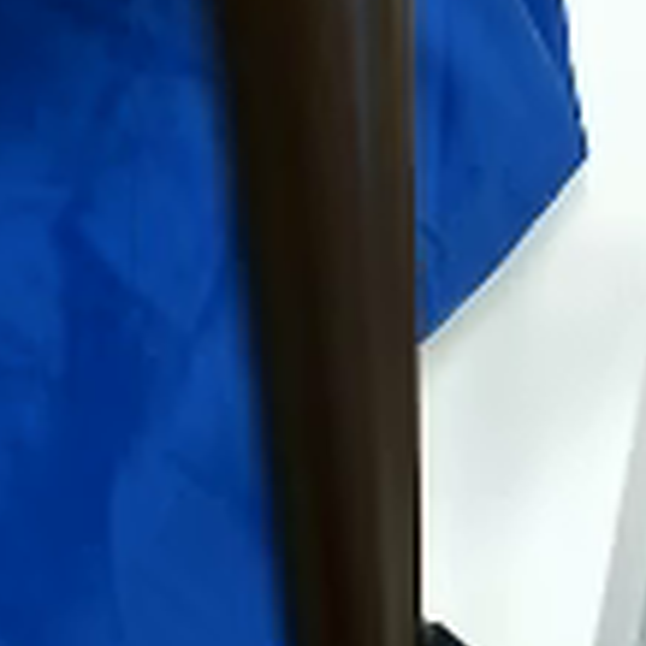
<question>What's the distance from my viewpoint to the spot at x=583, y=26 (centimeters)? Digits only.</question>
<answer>30.7</answer>
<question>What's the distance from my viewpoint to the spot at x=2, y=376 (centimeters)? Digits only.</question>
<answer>26.2</answer>
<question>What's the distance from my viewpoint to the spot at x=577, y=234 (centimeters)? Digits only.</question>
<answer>31.0</answer>
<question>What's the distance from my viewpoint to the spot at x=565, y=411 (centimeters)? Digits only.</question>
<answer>31.1</answer>
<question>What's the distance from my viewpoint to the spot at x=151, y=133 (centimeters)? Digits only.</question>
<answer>26.3</answer>
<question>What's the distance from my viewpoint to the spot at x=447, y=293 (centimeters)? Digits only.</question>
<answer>27.1</answer>
